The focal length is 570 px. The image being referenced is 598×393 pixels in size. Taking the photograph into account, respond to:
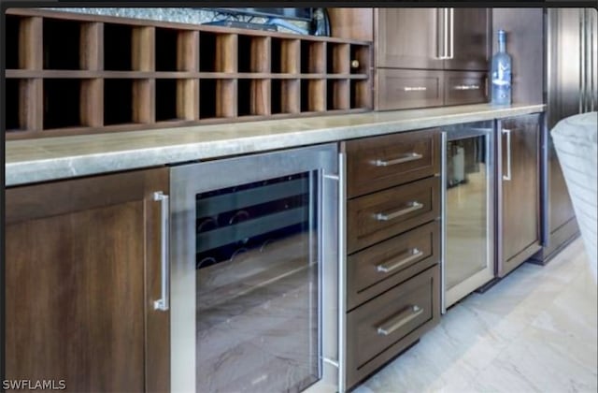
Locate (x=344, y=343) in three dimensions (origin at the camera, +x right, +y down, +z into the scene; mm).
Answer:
(117, 380, 1481)

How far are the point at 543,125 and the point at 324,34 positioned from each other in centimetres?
125

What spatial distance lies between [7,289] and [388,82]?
1610 millimetres

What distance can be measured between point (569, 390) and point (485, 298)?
2.53 feet

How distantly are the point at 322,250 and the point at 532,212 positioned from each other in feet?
5.25

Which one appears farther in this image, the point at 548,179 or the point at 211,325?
the point at 548,179

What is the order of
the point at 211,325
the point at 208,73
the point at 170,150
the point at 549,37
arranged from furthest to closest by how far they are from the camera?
the point at 549,37 → the point at 208,73 → the point at 211,325 → the point at 170,150

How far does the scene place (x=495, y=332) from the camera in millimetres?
2010

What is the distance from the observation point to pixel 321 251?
1451 mm

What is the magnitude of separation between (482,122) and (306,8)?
797 millimetres

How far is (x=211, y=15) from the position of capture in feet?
5.34

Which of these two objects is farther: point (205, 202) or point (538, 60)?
point (538, 60)

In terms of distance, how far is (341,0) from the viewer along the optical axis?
1885 millimetres

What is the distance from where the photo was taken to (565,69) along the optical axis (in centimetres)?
276

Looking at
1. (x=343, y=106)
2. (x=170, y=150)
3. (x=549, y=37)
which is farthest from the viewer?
(x=549, y=37)

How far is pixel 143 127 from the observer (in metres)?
1.29

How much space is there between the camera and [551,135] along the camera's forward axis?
62 cm

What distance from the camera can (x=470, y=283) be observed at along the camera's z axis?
2215 millimetres

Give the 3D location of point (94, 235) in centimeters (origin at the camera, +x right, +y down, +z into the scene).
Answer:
(-33, 6, 92)

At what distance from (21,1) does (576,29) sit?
2.56 meters

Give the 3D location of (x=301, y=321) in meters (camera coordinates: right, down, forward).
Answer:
(0.01, 0.31, 1.44)

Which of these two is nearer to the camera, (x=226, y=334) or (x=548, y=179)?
(x=226, y=334)

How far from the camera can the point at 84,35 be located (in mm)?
1198
